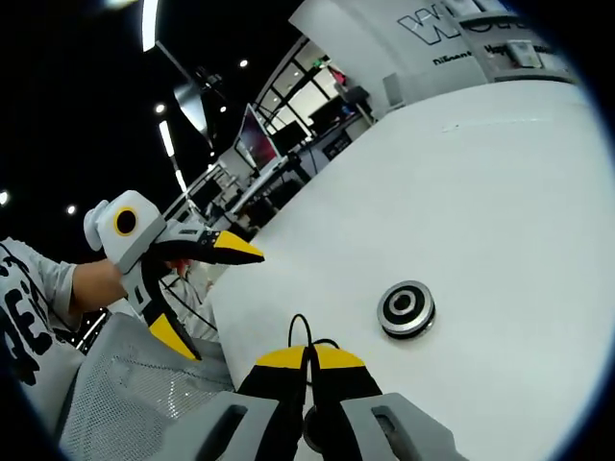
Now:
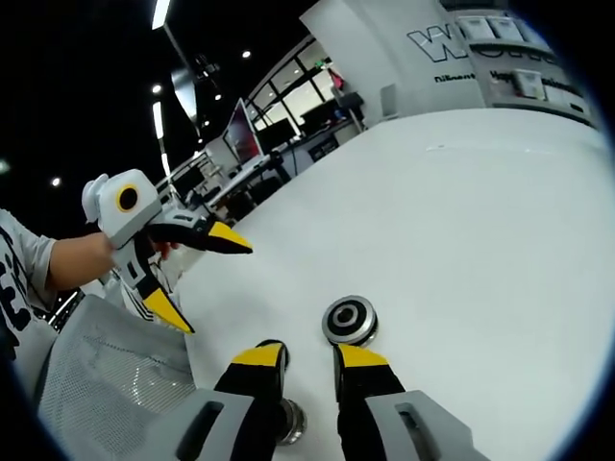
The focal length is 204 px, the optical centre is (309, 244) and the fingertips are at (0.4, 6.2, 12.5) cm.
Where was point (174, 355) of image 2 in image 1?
[211, 367]
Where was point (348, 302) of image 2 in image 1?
[404, 287]
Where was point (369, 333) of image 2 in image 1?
[428, 320]
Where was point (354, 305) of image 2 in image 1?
[411, 291]
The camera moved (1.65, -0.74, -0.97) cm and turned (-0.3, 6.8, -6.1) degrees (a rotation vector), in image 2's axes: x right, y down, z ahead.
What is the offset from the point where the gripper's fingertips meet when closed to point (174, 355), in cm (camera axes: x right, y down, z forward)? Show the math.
Match in image 1: (211, 367)
Lens distortion: too large to triangulate
Depth by eye ≈ 21.9 cm
Right of the camera ≈ -20.1 cm
Down from the camera ≈ 16.5 cm
From the fingertips = (right, down, depth) - fingertips = (-20.1, 16.5, 21.9) - (0.4, 6.2, 12.5) = (-20.5, 10.3, 9.4) cm
Between the fingers? no
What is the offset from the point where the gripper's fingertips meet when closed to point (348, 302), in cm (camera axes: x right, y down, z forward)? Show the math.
Match in image 1: (404, 287)
Lens distortion: too large to triangulate
Depth by eye ≈ 15.3 cm
Right of the camera ≈ 3.0 cm
Down from the camera ≈ 4.5 cm
From the fingertips = (right, down, depth) - fingertips = (3.0, 4.5, 15.3) - (0.4, 6.2, 12.5) = (2.6, -1.7, 2.8) cm
Between the fingers? no
